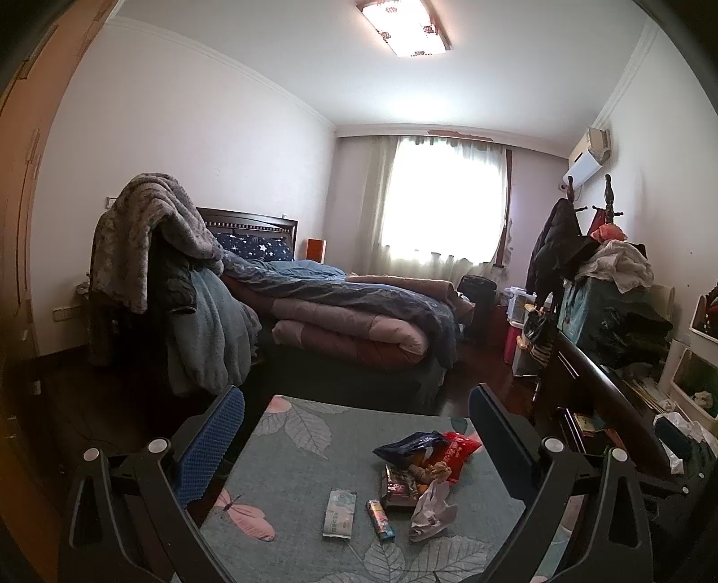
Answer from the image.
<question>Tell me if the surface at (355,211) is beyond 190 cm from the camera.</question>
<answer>yes</answer>
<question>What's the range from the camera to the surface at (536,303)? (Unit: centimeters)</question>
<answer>168.6 cm</answer>
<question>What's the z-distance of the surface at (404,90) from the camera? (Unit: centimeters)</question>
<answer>211.8 cm</answer>
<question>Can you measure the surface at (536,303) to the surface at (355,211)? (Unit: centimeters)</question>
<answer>261.2 cm</answer>
